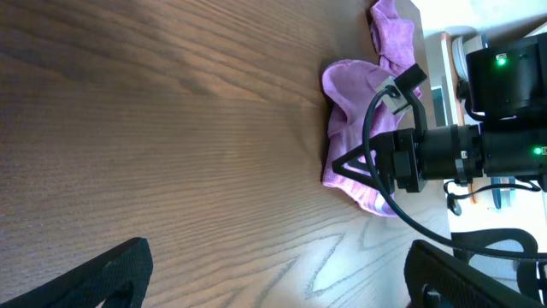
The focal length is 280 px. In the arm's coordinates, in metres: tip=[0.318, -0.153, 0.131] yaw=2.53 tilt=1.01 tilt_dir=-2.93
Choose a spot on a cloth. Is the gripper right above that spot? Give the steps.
Cloth: pixel (352, 78)
Going straight down, the gripper lands at: (121, 231)
Error right in the image ~ 0.267 m
Error up in the image ~ 0.204 m
Image right, in the arm's axes = (cos(yaw), sin(yaw)) = (cos(2.53), sin(2.53)) = (-0.819, 0.574)
Image up, in the arm's axes = (-sin(yaw), cos(yaw)) = (-0.574, -0.819)
Move = error right * image right + error up * image up = 0.267 * (-0.819, 0.574) + 0.204 * (-0.574, -0.819) = (-0.336, -0.014) m
New position = tip + move = (0.318, -0.153) + (-0.336, -0.014) = (-0.018, -0.167) m
Distance to move = sqrt((-0.336)**2 + (-0.014)**2) = 0.336 m
Lined up (within 0.02 m)? 0.336 >= 0.02, so no
